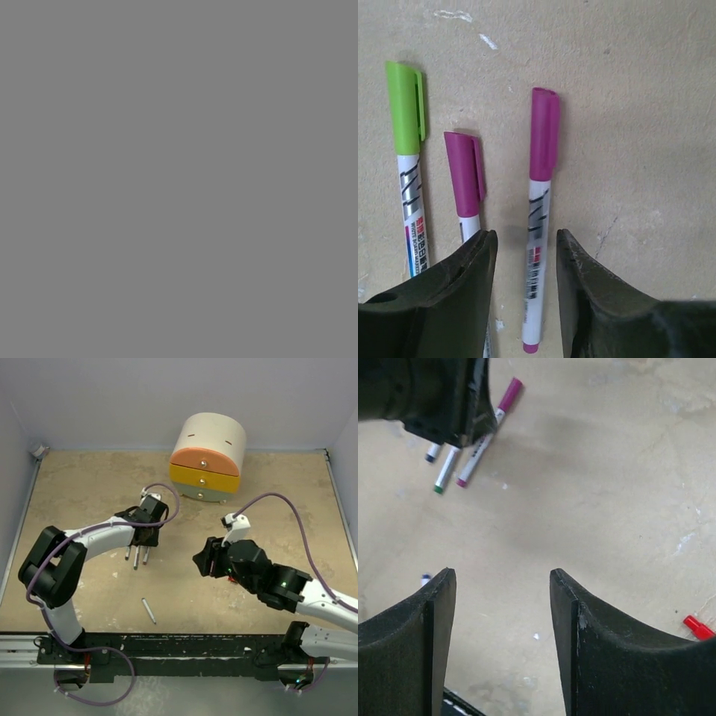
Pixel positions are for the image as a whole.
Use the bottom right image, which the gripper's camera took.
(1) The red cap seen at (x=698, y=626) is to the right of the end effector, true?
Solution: yes
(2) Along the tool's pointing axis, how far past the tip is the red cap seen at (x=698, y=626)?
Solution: Roughly 0.028 m ahead of the tips.
